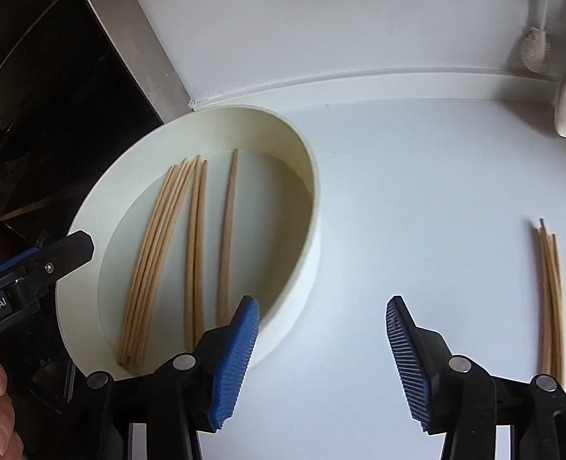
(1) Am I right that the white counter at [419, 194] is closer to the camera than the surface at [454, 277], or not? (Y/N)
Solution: N.
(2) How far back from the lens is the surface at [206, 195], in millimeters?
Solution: 316 mm.
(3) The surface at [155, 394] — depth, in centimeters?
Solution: 6.6 cm.
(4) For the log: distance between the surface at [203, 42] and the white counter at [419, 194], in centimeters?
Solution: 32.0 cm.
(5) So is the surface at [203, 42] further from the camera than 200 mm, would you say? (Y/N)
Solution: Y.
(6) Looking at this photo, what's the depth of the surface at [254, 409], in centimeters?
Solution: 21.5 cm.
